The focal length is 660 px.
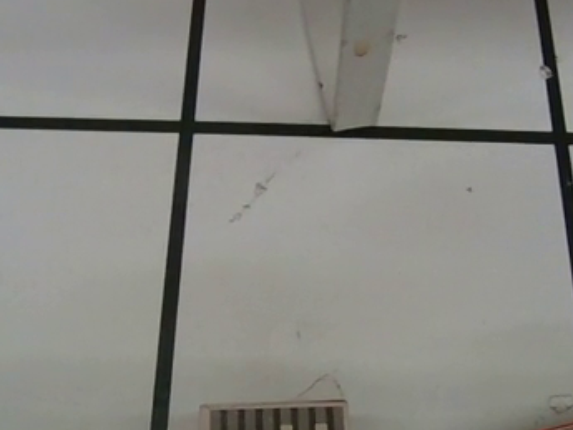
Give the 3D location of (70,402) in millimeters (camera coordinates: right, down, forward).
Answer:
(-49, 43, 147)

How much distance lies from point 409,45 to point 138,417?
0.124 m

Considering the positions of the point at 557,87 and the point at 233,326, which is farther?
the point at 557,87

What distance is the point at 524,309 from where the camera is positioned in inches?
6.19

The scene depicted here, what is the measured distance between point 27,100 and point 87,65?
0.75 inches

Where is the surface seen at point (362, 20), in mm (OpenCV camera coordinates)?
(15, -39, 136)

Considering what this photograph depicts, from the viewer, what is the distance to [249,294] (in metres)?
0.158

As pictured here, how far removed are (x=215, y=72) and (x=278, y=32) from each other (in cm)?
2.2

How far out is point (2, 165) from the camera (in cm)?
17.2

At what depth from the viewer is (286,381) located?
150mm

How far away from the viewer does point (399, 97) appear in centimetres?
18.2

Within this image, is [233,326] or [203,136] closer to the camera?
[233,326]

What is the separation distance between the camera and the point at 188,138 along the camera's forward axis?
176 millimetres

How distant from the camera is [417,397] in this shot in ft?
0.486

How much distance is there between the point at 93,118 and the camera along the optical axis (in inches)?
7.01

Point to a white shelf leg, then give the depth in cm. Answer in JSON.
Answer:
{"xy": [359, 4], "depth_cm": 13.1}

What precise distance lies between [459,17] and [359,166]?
0.190ft

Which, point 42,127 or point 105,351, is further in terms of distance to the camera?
point 42,127
